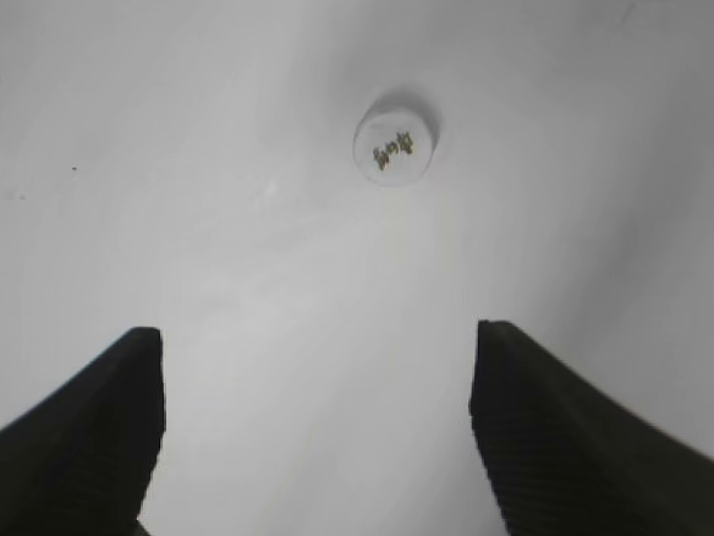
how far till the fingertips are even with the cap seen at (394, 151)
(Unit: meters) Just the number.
0.108
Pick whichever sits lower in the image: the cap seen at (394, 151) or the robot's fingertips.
the robot's fingertips
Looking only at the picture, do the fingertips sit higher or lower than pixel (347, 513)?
higher
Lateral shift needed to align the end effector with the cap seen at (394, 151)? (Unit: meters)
0.029 right
